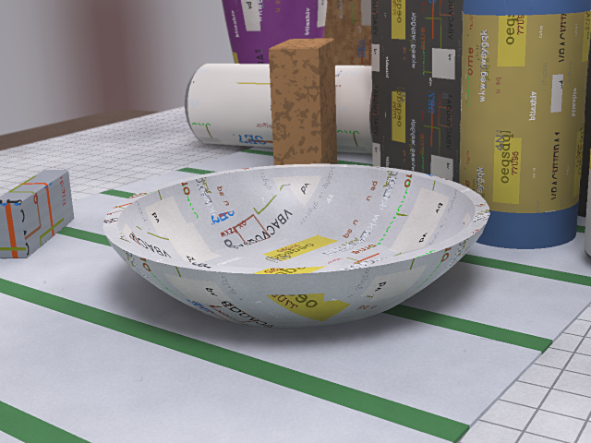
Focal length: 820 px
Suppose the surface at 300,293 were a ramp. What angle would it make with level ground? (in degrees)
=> 55
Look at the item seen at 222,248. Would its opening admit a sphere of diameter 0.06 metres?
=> Yes
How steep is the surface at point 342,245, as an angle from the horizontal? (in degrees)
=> 0
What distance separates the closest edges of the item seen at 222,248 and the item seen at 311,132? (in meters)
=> 0.06
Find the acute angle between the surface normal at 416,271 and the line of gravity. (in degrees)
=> 58
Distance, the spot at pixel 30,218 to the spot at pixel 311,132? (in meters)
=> 0.15
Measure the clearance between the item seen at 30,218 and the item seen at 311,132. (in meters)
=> 0.11
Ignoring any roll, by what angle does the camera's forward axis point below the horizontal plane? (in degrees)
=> 17
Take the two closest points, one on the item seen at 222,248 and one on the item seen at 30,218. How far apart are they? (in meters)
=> 0.05
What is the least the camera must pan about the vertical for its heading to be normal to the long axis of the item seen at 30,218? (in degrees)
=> 85
